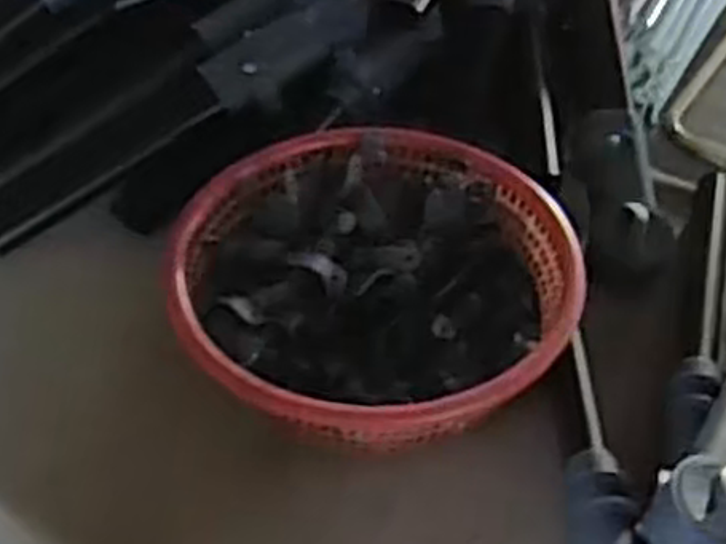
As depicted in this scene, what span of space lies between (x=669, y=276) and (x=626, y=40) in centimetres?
26.7

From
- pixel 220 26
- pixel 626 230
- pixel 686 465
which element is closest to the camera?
pixel 686 465

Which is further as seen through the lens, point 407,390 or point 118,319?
point 118,319

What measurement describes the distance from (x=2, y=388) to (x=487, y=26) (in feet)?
1.778

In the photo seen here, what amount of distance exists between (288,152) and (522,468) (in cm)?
31.8

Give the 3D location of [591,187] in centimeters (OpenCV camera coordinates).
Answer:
(19.8, -7.3, 96.9)

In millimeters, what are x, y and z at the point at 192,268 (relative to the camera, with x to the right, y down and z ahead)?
(-131, -2, 861)

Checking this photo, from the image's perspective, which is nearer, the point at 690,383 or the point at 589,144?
the point at 690,383

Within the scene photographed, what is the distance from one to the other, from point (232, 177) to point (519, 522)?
35.2 cm

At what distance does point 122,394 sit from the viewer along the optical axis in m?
0.922

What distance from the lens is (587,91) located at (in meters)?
1.044

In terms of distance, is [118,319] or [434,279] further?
[118,319]

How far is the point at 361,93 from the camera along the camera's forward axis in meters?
1.024

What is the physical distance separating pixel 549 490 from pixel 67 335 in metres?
0.426

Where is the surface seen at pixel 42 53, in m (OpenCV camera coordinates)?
(-0.304, -0.207, 1.068)

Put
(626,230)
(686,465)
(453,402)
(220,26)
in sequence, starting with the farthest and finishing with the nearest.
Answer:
(220,26) > (626,230) > (453,402) > (686,465)

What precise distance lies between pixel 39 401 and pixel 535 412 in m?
0.410

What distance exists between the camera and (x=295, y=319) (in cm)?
84.1

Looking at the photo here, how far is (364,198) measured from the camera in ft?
2.924

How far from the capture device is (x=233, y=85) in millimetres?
1000

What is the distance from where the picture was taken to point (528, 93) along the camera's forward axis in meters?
1.014

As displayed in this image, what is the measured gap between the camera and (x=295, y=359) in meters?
0.833

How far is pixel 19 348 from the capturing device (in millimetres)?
951
